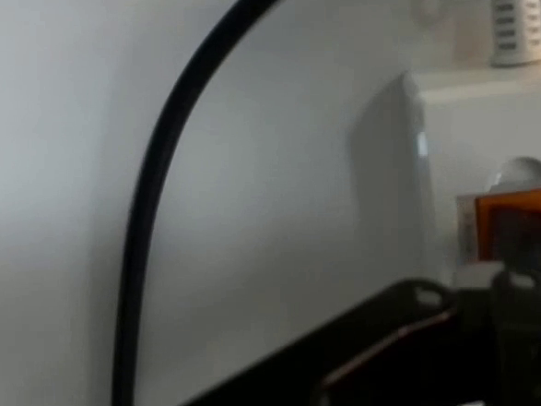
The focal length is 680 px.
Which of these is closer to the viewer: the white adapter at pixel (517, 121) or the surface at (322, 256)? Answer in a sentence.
Between the white adapter at pixel (517, 121) and the surface at (322, 256), the one that comes first in depth is the white adapter at pixel (517, 121).
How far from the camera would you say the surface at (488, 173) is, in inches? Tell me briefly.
The depth of the surface at (488, 173) is 6.2 in.
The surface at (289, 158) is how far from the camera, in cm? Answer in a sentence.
From the viewpoint of this photo, the surface at (289, 158) is 19.9 cm away.
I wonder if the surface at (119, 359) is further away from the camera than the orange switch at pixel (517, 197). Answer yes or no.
Yes.
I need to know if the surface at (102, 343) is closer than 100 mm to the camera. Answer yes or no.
No.
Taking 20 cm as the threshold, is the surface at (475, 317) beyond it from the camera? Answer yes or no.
No.
